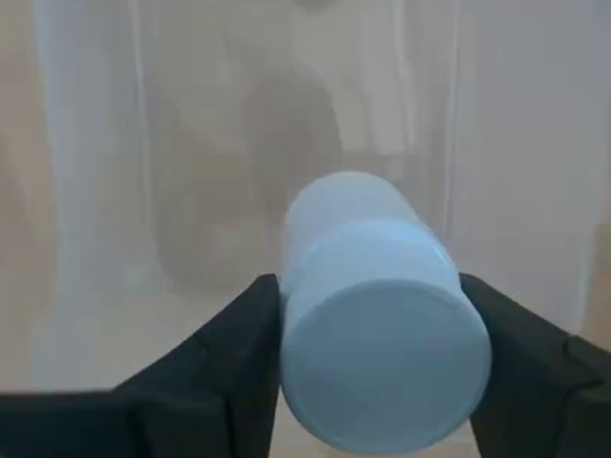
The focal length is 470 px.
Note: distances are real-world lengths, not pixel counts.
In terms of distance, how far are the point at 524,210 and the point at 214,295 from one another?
0.13 metres

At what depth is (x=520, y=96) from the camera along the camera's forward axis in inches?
7.14

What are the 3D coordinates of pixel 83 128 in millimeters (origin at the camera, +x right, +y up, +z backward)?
(-86, 39, -183)

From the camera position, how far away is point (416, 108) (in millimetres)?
182

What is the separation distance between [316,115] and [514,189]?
8.6 cm

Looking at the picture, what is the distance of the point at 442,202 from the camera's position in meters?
0.19

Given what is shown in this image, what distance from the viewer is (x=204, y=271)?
7.74 inches

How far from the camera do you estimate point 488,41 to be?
6.95 inches

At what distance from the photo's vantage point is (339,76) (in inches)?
7.04

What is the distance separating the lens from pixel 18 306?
0.20 metres

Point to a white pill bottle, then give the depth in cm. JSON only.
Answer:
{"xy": [376, 330], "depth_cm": 7.8}

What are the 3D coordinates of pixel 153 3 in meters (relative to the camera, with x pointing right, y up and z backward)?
(-0.056, 0.083, -0.172)

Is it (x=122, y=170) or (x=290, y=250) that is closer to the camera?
(x=290, y=250)

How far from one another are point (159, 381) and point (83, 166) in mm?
150

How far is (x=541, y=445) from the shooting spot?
63mm

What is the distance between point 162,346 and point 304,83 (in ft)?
0.41

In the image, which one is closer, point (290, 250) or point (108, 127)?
point (290, 250)
